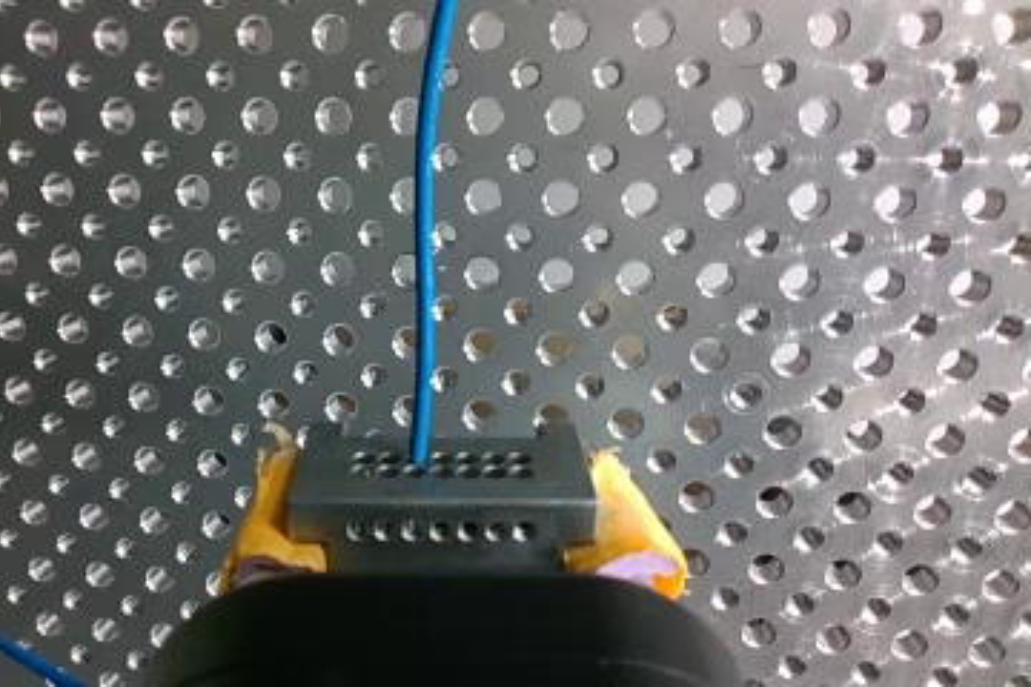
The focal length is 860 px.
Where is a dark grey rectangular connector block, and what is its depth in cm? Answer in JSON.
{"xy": [485, 510], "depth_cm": 11.2}
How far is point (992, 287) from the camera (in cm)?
21.3
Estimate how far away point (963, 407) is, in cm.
22.2
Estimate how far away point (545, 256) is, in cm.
22.8
